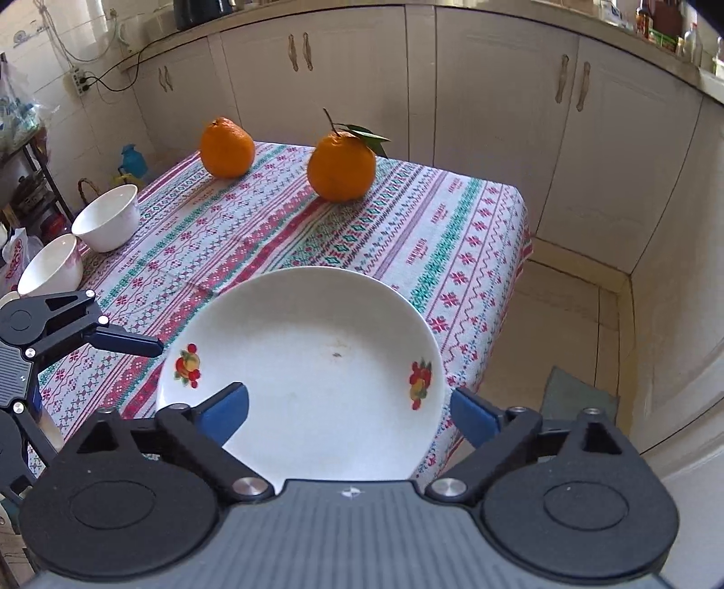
Input: At what distance from the camera does the spot at pixel (244, 150) appear?
Output: 41.8 cm
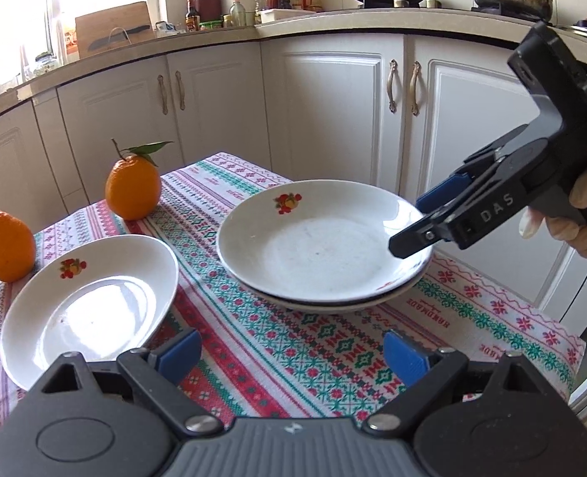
Input: At what distance from the camera does the spot at pixel (522, 347) appear?
Output: 17.7 cm
